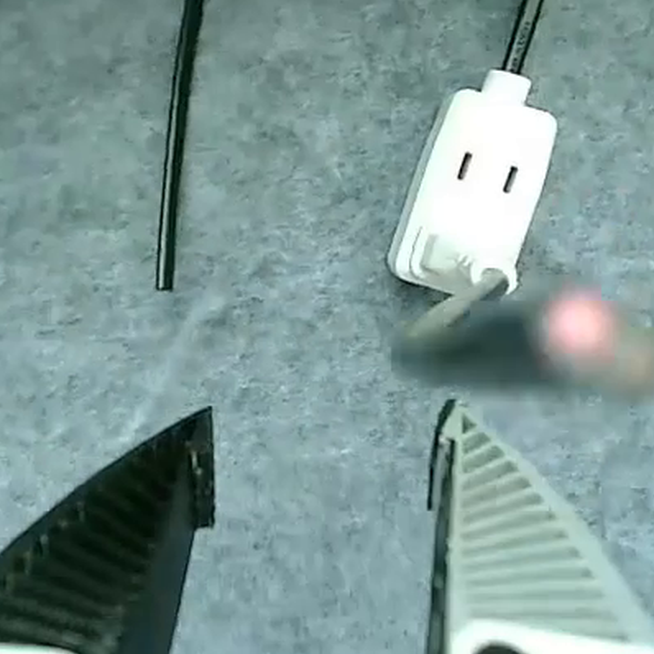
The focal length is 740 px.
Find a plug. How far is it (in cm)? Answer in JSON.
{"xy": [477, 186], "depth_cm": 18.1}
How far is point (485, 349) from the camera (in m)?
0.208
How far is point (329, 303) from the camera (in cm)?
20.6
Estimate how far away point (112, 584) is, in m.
0.090
